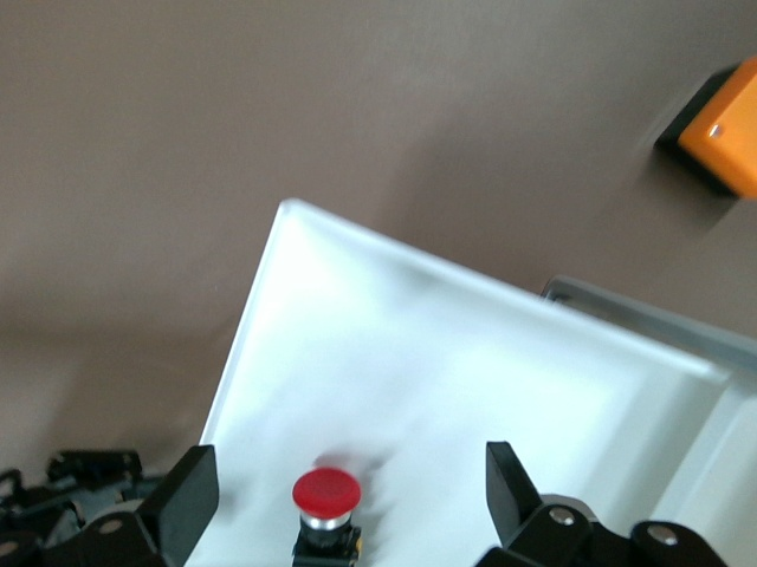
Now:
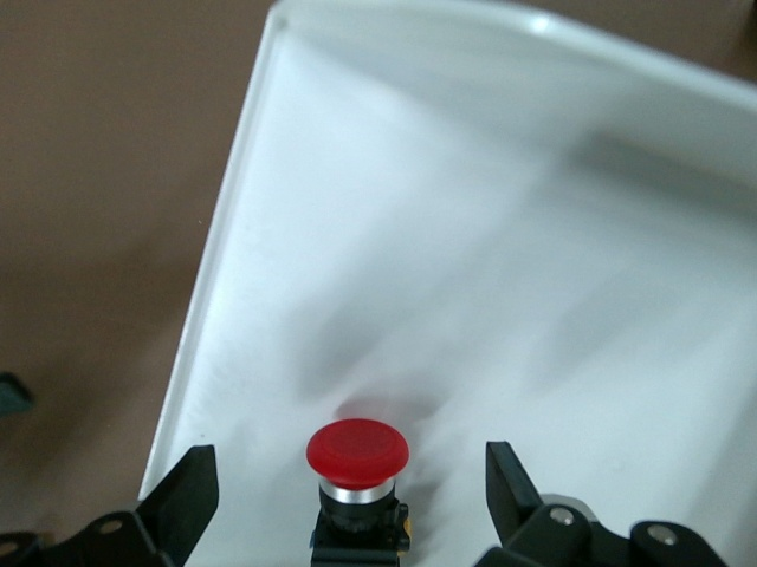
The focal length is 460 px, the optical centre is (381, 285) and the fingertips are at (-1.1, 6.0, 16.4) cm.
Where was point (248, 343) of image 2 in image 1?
[256, 413]
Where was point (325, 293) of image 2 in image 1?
[311, 384]
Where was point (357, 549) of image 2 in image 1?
[324, 558]
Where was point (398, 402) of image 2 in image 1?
[356, 457]
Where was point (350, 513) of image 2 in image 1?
[319, 534]
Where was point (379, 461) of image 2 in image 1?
[341, 499]
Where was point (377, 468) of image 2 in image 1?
[340, 504]
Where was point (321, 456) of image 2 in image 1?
[302, 494]
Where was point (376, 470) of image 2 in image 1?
[339, 505]
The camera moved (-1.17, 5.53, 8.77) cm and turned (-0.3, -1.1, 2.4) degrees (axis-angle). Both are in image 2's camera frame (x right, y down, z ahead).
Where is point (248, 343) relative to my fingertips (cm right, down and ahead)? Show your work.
In image 1: (256, 413)
Lens distortion: small
Corrected for the turn = (256, 413) rotated by (0.3, 1.1, -2.4) degrees = (271, 415)
Disparity in y = 415 - 343 = 72 px
Pixels from centre = 415 - 285 = 130 px
Depth = (focal length × move down - pixels from centre × move ahead) / disparity = (460 × 5.53 - 130 × 8.77) / 72 = (2543.8 - 1140.1) / 72 = 1403.7 / 72 = 19.5 cm
Right of the camera = (x - centre x) × depth / focal length = (248 - 381) × 19.5 / 460 = -5.6 cm
Down from the camera = (y - centre y) × depth / focal length = (343 - 285) × 19.5 / 460 = 2.5 cm
From the fingertips = (right, down, depth) - fingertips = (-5.6, 2.5, 19.5) - (-1.1, 6.0, 16.4) = (-4.5, -3.5, 3.1) cm
Would the fingertips close on that exact spot? no
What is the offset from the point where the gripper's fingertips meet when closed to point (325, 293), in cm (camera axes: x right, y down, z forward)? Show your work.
In image 1: (311, 384)
Lens distortion: small
Corrected for the turn = (311, 384) rotated by (0.3, 1.1, -2.4) degrees = (324, 384)
Disparity in y = 384 - 293 = 91 px
Pixels from centre = 384 - 285 = 99 px
Depth = (focal length × move down - pixels from centre × move ahead) / disparity = (460 × 5.53 - 99 × 8.77) / 91 = (2543.8 - 868.23) / 91 = 1675.57 / 91 = 18.4 cm
Right of the camera = (x - centre x) × depth / focal length = (325 - 381) × 18.4 / 460 = -2.2 cm
Down from the camera = (y - centre y) × depth / focal length = (293 - 285) × 18.4 / 460 = 0.3 cm
From the fingertips = (right, down, depth) - fingertips = (-2.2, 0.3, 18.4) - (-1.1, 6.0, 16.4) = (-1.1, -5.7, 2.0) cm
Would the fingertips close on that exact spot? no
